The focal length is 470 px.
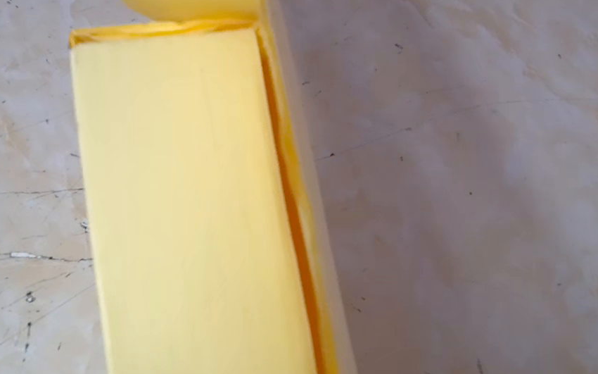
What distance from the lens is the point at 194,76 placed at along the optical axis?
0.088 metres

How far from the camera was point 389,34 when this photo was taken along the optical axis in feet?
0.848

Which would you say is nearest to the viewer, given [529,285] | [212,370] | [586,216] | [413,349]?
[212,370]

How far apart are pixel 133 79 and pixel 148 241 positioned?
0.094 feet

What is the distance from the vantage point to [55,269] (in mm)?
178

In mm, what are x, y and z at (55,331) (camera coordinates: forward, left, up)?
(172, 95, -53)

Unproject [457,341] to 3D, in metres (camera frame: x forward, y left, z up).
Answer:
(0.220, -0.067, -0.064)

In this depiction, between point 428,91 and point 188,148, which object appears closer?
point 188,148

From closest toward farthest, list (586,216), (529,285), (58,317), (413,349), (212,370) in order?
(212,370) < (58,317) < (413,349) < (529,285) < (586,216)

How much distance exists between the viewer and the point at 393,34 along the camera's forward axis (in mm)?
259

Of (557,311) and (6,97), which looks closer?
(6,97)

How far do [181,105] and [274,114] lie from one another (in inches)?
0.70

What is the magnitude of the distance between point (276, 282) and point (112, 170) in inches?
1.40

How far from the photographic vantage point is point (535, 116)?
270mm

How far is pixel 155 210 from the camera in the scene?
0.273 feet

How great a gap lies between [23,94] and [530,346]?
24.9 centimetres

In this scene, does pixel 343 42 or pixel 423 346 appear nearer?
pixel 423 346

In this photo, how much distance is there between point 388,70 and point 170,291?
0.645ft

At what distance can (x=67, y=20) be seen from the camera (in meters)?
0.209

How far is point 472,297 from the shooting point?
0.229 meters

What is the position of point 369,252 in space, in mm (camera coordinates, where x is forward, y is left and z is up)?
(221, -30, -28)

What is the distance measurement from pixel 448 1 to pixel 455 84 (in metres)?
0.047

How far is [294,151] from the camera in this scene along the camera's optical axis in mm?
90
